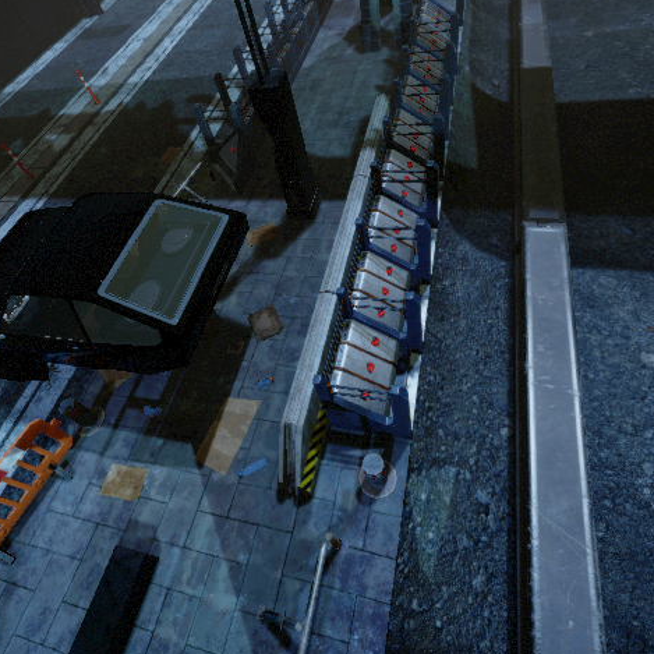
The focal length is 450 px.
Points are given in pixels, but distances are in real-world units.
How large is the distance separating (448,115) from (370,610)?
25.7 feet

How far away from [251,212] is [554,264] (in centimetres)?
539

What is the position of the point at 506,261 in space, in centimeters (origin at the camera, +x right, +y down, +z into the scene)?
(323, -120, 805)

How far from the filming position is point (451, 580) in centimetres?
539

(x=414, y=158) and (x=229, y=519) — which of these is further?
(x=414, y=158)

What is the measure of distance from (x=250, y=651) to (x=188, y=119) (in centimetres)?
1097

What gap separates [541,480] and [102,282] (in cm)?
547

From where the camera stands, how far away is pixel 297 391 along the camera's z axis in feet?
17.2

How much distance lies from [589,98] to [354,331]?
29.7ft

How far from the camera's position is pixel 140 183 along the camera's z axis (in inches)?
385

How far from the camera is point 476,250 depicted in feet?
26.3

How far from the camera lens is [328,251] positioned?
7575 mm

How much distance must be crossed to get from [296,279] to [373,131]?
3023mm

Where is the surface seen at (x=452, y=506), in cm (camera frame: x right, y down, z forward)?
(157, 225, 578)

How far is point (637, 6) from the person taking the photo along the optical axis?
39.4 ft

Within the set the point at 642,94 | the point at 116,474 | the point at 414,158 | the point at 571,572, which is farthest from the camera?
the point at 642,94

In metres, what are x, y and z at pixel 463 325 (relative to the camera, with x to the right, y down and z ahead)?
(2.17, -0.04, 7.14)

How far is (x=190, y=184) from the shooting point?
9.40 m

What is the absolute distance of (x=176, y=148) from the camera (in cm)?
1029

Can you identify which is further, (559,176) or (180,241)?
(559,176)

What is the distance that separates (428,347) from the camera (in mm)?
6454

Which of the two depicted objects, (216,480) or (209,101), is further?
(209,101)

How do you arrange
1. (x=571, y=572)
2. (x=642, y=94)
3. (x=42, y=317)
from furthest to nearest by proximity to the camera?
(x=642, y=94)
(x=42, y=317)
(x=571, y=572)
